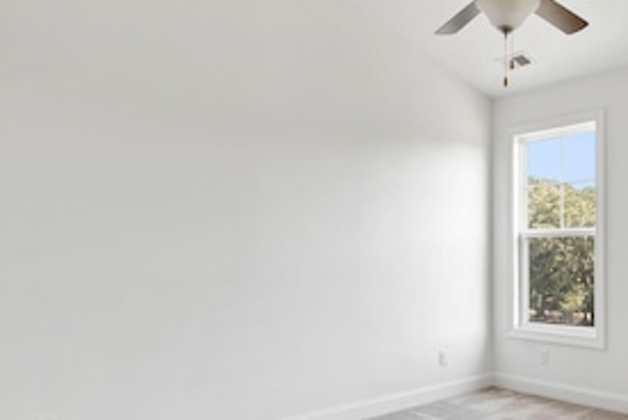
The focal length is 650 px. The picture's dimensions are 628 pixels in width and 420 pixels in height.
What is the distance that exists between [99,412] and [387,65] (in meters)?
2.93

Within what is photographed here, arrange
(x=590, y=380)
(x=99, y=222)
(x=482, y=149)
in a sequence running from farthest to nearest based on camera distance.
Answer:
(x=482, y=149)
(x=590, y=380)
(x=99, y=222)

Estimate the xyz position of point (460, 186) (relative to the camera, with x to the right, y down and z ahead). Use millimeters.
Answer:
(1200, -195, 5215)

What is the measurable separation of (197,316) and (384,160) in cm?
172

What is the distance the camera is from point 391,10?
4.66 metres

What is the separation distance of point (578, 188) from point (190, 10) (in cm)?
297

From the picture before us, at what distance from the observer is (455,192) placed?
5.18m

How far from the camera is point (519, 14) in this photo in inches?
100

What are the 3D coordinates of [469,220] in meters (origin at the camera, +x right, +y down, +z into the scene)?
(1.29, 0.08, 5.26)

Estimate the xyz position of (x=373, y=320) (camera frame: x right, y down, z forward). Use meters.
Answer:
(0.44, 0.80, 4.66)

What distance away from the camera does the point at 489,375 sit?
5297 mm

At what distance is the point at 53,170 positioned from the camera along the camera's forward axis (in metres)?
3.68

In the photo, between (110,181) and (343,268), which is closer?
(110,181)

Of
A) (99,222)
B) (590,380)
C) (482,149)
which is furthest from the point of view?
(482,149)

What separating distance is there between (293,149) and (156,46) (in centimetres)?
97

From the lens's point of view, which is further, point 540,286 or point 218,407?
point 540,286

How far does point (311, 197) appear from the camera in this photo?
14.6 feet

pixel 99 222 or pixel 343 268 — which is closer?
pixel 99 222

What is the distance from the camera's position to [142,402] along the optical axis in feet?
12.5

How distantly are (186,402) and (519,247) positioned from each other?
2.92 meters

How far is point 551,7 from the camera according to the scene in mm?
2586

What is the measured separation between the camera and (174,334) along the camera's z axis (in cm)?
394

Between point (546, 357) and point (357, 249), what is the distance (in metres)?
1.78
